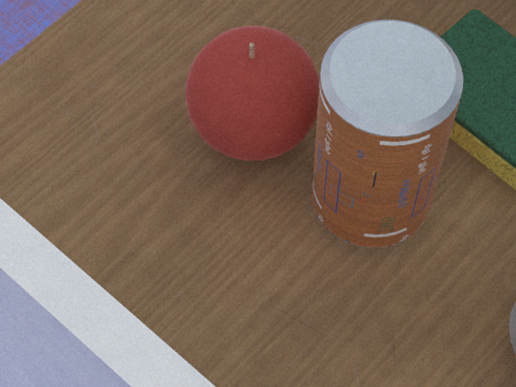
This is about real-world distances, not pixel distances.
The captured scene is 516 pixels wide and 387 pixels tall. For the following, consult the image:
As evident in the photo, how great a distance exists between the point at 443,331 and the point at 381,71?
0.151m

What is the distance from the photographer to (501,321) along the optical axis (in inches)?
21.64

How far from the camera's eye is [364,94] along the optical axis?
47.3cm

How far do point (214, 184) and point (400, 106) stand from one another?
15.5cm

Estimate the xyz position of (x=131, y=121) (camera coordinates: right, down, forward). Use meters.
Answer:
(-0.075, -0.042, 0.613)

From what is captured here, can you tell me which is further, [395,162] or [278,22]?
[278,22]

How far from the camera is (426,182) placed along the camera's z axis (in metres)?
0.520

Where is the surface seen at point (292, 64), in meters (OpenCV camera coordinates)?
(0.018, -0.068, 0.553)

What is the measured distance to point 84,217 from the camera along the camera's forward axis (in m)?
0.583

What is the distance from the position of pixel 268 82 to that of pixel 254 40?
0.089ft

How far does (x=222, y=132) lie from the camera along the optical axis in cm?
55.5

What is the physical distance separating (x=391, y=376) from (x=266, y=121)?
5.80 inches

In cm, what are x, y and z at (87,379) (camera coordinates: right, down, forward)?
(-7.2, 7.9, 44.2)

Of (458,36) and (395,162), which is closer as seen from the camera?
(395,162)

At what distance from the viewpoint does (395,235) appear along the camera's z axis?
55.7cm

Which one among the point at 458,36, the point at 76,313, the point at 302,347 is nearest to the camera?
the point at 76,313

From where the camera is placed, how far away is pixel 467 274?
1.847 feet

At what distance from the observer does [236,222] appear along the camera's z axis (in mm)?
580

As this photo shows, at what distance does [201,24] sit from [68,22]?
0.083m

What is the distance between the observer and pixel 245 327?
1.803 ft

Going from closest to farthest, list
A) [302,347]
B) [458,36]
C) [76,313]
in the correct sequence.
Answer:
[76,313] → [302,347] → [458,36]

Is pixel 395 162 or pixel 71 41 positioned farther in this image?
pixel 71 41

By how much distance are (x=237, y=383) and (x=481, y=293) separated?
139mm
